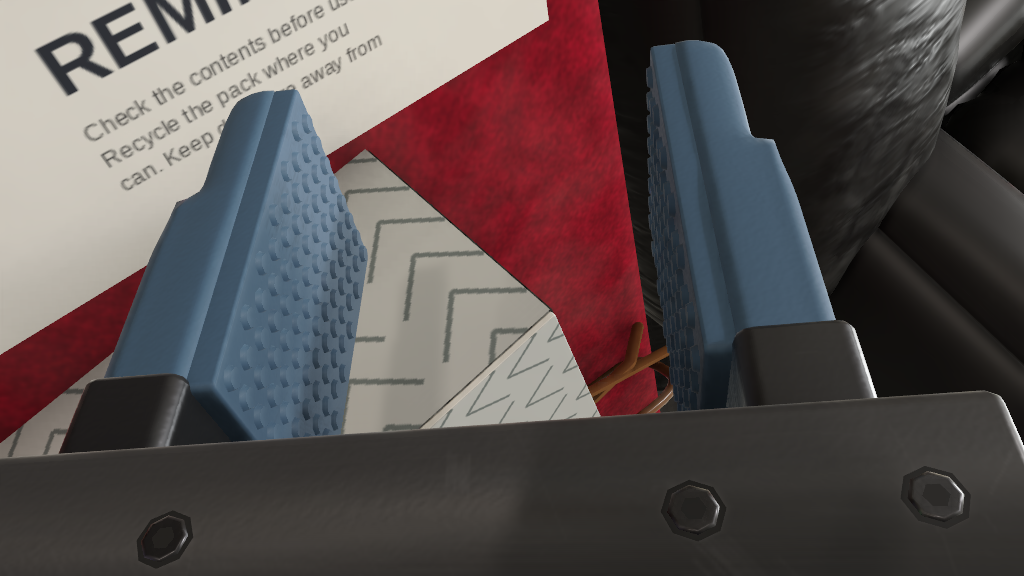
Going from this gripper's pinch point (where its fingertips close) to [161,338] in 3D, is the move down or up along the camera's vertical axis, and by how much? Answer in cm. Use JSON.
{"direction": "down", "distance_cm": 2.6}

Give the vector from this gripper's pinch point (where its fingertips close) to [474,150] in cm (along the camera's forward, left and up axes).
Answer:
(13.5, 0.9, 2.5)

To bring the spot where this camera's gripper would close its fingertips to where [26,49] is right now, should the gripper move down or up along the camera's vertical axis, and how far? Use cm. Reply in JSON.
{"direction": "up", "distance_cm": 2.9}

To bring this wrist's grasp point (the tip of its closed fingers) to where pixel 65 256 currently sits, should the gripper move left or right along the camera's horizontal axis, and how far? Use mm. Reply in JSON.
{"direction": "left", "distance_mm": 104}

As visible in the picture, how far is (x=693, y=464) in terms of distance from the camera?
0.06 metres

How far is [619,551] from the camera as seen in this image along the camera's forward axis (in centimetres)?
6.1

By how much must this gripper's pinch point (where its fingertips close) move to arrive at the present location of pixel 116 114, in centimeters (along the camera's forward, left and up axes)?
(5.4, 8.7, 1.9)

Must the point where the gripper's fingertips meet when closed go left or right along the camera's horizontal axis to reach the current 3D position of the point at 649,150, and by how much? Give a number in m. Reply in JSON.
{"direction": "right", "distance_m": 0.024}

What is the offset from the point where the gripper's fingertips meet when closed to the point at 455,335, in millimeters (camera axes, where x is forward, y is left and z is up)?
(62, 10, -31)

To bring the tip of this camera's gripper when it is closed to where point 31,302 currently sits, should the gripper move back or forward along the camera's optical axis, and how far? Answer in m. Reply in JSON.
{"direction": "forward", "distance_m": 0.066}

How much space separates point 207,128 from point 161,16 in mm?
30

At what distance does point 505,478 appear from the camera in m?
0.07

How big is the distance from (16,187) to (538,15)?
151 mm

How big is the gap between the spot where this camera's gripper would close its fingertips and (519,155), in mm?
153

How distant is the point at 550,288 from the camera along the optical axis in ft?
1.12

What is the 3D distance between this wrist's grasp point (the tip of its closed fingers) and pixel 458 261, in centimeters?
7.6

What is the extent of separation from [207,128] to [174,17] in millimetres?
29

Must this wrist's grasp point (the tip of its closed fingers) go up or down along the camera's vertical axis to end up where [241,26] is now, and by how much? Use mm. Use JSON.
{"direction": "up", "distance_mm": 42}

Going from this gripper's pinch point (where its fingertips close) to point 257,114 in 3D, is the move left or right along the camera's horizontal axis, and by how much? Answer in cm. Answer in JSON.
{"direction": "left", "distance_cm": 3.2}

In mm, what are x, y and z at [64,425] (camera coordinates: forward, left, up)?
(210, 116, -36)
